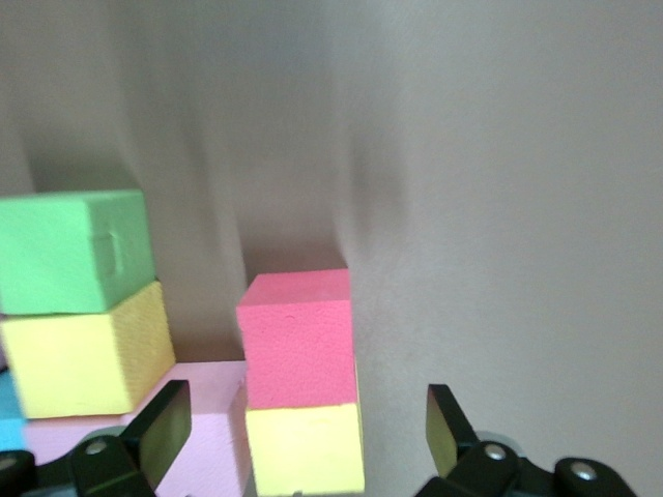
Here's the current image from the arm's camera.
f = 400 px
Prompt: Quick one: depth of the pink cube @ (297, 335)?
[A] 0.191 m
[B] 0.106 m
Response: [A]

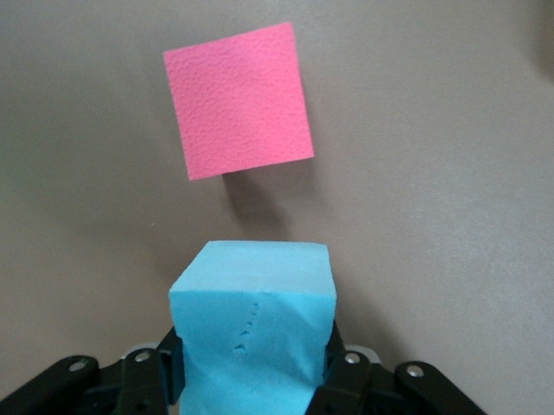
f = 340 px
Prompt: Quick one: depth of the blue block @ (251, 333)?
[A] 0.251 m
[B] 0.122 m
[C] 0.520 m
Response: [B]

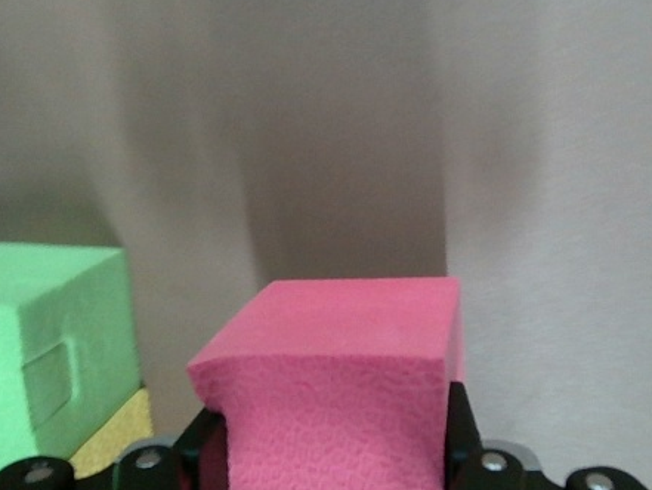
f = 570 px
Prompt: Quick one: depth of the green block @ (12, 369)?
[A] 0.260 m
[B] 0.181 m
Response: [B]

